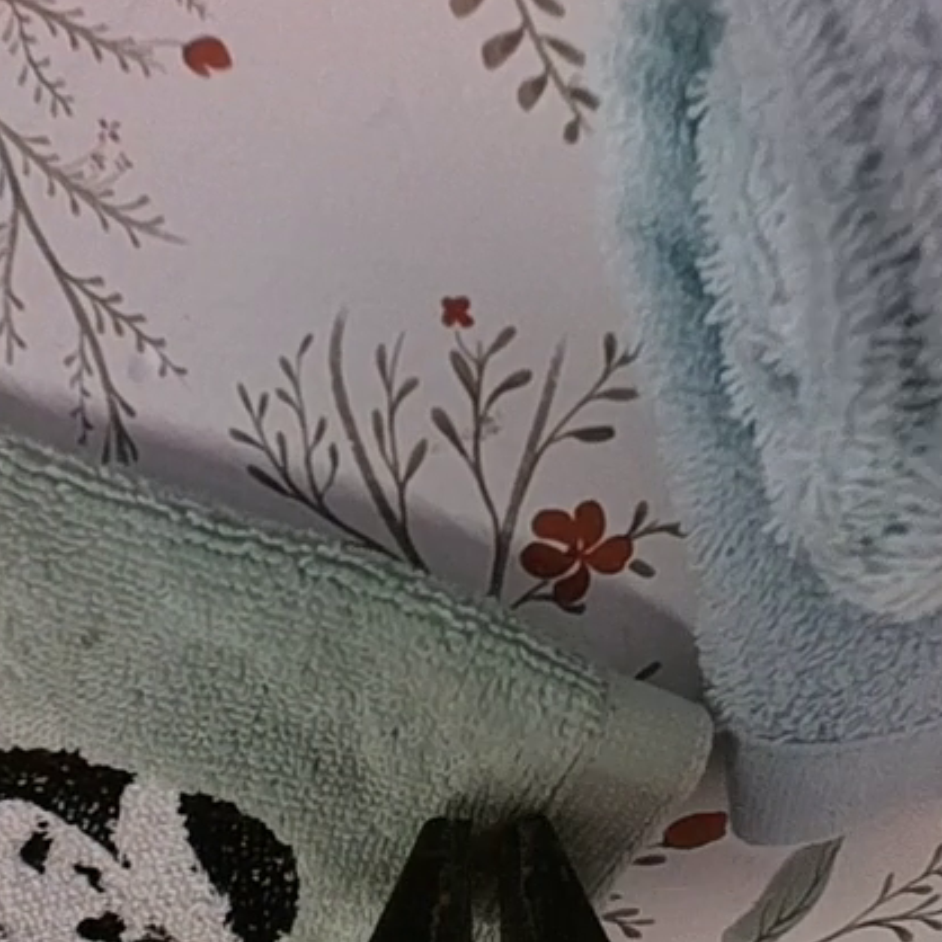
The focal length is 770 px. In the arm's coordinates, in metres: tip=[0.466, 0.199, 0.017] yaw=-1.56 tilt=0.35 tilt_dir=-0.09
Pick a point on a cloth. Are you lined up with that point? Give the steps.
Cloth: pixel (201, 638)
Going straight down, the gripper lands at: (484, 845)
Offset right in the image ~ -0.035 m
Offset up in the image ~ 0.030 m
Image right, in the arm's axes = (cos(yaw), sin(yaw)) = (cos(-1.56), sin(-1.56)) = (0.011, -1.000)
Image up, in the arm's axes = (-sin(yaw), cos(yaw)) = (1.000, 0.011)
Move = offset right * image right + offset up * image up = -0.035 * (0.011, -1.000) + 0.030 * (1.000, 0.011) = (0.030, 0.035) m
Target = tip + move = (0.466, 0.199) + (0.030, 0.035) = (0.496, 0.234) m
Length of the move = sqrt(0.030**2 + 0.035**2) = 0.046 m
Lined up (within 0.02 m)? 0.046 >= 0.02, so no
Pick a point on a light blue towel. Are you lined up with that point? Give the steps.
Light blue towel: pixel (877, 255)
Going straight down, the gripper lands at: (484, 845)
Offset right in the image ~ 0.027 m
Offset up in the image ~ 0.069 m
Image right, in the arm's axes = (cos(yaw), sin(yaw)) = (cos(-1.56), sin(-1.56)) = (0.011, -1.000)
Image up, in the arm's axes = (-sin(yaw), cos(yaw)) = (1.000, 0.011)
Move = offset right * image right + offset up * image up = 0.027 * (0.011, -1.000) + 0.069 * (1.000, 0.011) = (0.069, -0.026) m
Target = tip + move = (0.466, 0.199) + (0.069, -0.026) = (0.535, 0.173) m
Length of the move = sqrt(0.069**2 + (-0.026)**2) = 0.074 m
Lined up (within 0.02 m)? 0.074 >= 0.02, so no
